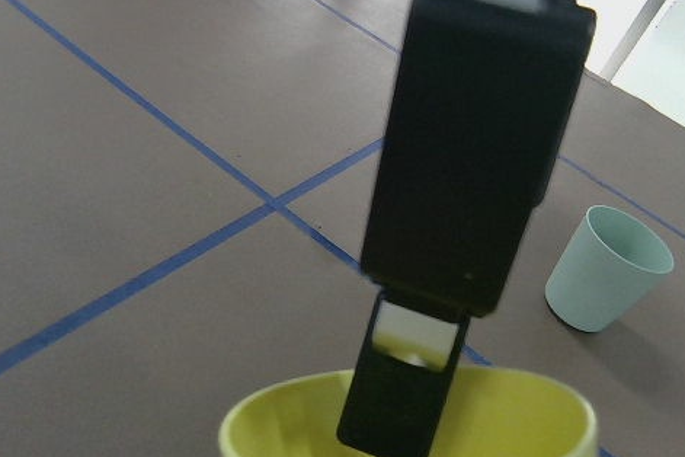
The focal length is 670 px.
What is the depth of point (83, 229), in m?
0.435
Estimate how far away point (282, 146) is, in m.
0.602
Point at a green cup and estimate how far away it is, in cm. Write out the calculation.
Location: (614, 261)
Endpoints: (556, 314), (645, 225)
Span in the image = sqrt((645 - 556)^2 + (314 - 225)^2) = 126 px
Real span ≈ 10.2 cm
Depth = focal length * real span / span in the image = 670 * 10.2 / 126 = 54.2 cm
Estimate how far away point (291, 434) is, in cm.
15.6
